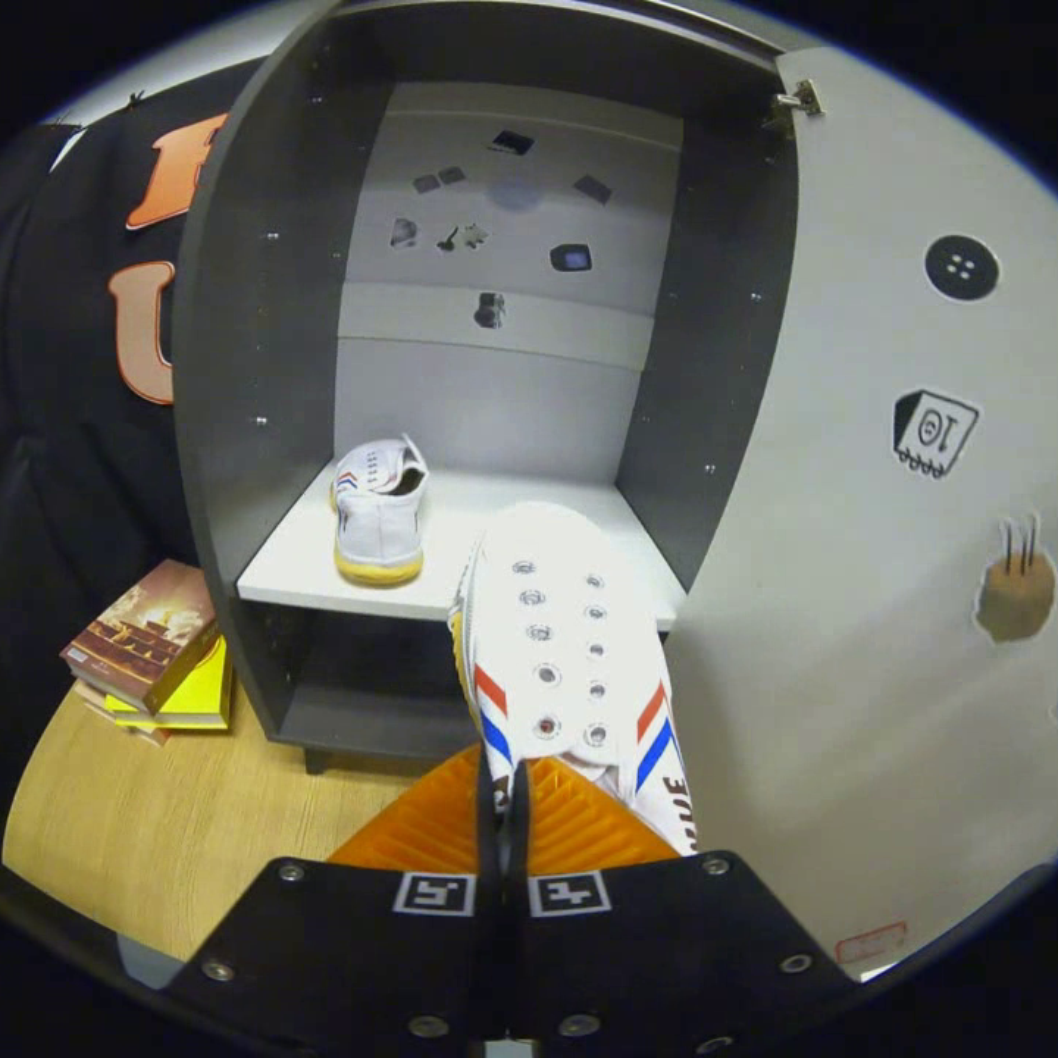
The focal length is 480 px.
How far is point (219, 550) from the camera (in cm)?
25.9
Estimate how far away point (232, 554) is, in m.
0.278
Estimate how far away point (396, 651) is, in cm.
49.5
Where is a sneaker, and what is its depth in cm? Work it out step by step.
Location: (391, 534)
Endpoints: (335, 510), (418, 510)
Size in the image = 418 − 335 = 83 px
Real size ≈ 5.3 cm
Distance = focal length × real size ÷ size in the image = 480 × 5.3 ÷ 83 = 30.7 cm
